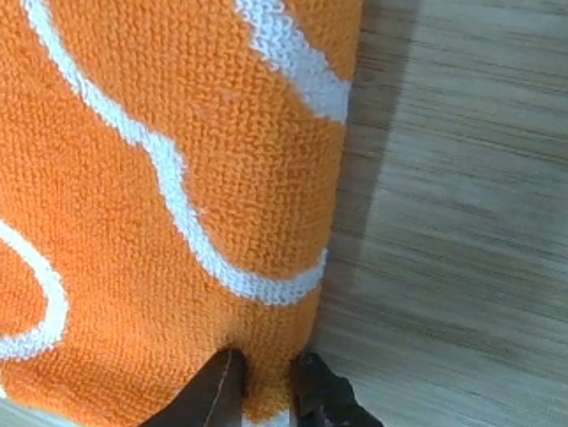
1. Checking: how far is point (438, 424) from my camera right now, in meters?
0.140m
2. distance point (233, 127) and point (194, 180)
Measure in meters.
0.014m
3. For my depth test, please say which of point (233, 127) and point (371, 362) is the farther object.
point (371, 362)
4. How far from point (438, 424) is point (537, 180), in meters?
0.056m
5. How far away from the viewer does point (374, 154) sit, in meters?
0.125m
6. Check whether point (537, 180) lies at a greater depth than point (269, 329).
no
